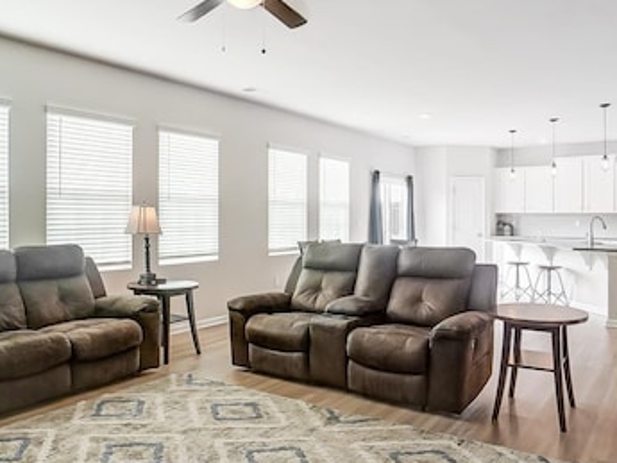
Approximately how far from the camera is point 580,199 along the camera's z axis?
34.5 ft

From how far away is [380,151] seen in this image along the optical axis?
33.5 feet

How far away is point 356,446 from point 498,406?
1013 mm

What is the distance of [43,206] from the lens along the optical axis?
4.94 m

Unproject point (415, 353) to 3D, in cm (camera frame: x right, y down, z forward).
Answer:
(70, 80, 365)

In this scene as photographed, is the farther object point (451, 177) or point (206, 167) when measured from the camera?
point (451, 177)

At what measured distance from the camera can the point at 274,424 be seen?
11.2ft

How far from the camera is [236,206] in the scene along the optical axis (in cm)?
692

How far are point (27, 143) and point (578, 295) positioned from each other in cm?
689

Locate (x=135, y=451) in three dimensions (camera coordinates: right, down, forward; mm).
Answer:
(-941, 1196, 2979)

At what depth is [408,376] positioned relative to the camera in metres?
3.69

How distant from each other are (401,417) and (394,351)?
0.43 metres

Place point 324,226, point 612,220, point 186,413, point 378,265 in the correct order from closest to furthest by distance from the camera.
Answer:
point 186,413 < point 378,265 < point 324,226 < point 612,220

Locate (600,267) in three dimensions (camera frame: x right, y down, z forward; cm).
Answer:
(360, 46, 708)

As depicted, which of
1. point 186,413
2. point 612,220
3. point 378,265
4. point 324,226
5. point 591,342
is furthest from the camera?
point 612,220

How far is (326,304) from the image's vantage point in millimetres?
4741

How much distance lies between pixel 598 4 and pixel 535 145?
749cm

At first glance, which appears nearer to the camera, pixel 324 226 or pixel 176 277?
pixel 176 277

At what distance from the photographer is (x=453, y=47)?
16.4ft

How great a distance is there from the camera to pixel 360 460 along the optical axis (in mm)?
2889

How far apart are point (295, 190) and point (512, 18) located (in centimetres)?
417

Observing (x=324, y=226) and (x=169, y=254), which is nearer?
(x=169, y=254)

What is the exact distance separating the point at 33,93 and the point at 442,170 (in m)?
8.03
